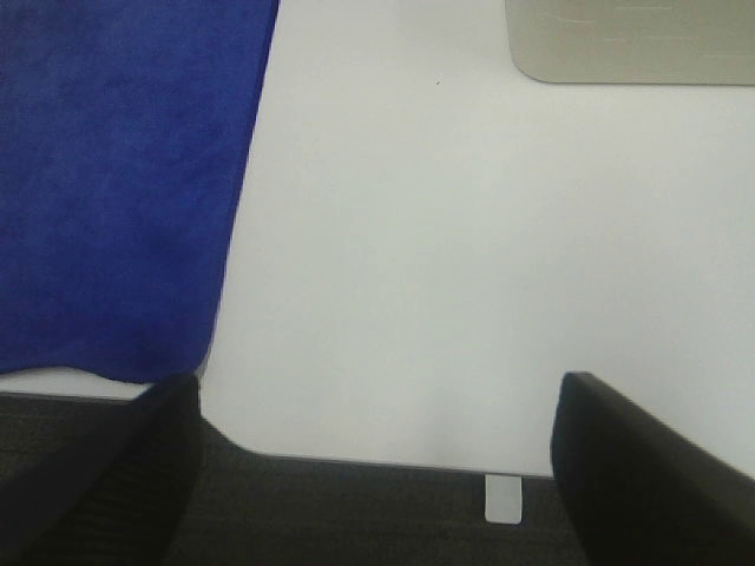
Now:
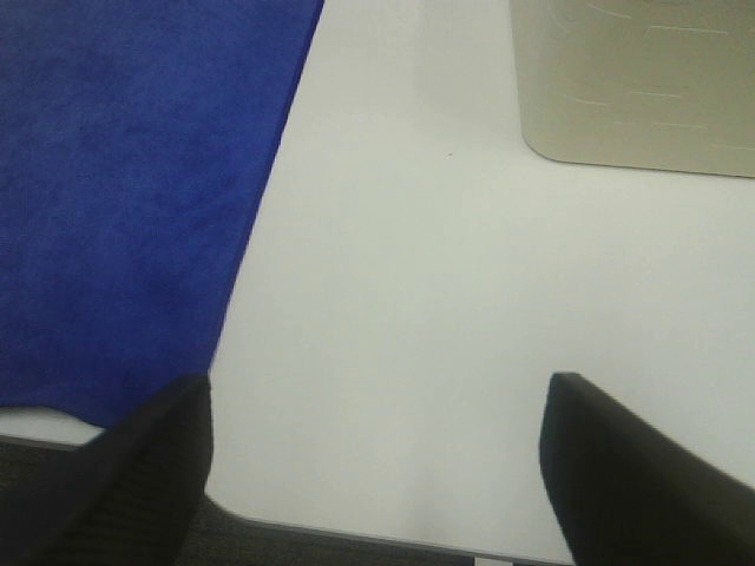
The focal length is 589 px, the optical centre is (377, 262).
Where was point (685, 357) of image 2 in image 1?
[675, 276]
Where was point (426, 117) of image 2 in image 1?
[411, 44]
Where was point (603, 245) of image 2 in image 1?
[594, 169]
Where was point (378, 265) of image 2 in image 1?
[370, 206]
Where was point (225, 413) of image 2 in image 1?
[235, 360]
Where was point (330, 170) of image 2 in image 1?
[317, 110]
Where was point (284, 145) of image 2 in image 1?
[268, 87]
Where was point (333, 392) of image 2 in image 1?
[335, 333]
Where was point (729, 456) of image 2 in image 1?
[715, 369]
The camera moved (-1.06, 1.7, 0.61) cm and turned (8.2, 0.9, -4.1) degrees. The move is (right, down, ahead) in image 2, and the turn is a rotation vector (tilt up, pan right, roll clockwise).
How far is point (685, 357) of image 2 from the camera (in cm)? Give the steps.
In image 1: (675, 276)
Lens distortion: small
Corrected for the turn = (675, 276) rotated by (-8.2, -0.9, 4.1) degrees = (663, 382)
Shift in y = 382 - 357 = 25 px
Pixels from centre = 382 - 262 = 120 px
Depth = (focal length * move down - pixels from centre * move ahead) / shift = (589 * 1.7 - 120 * 0.61) / 25 = (1001.3 - 73.2) / 25 = 928.1 / 25 = 37.1 cm
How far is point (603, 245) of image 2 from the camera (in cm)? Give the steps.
In image 1: (594, 169)
Lens distortion: small
Corrected for the turn = (594, 169) rotated by (-8.2, -0.9, 4.1) degrees = (584, 269)
Shift in y = 269 - 245 = 24 px
Pixels from centre = 269 - 262 = 7 px
Depth = (focal length * move down - pixels from centre * move ahead) / shift = (589 * 1.7 - 7 * 0.61) / 24 = (1001.3 - 4.27) / 24 = 997.03 / 24 = 41.5 cm
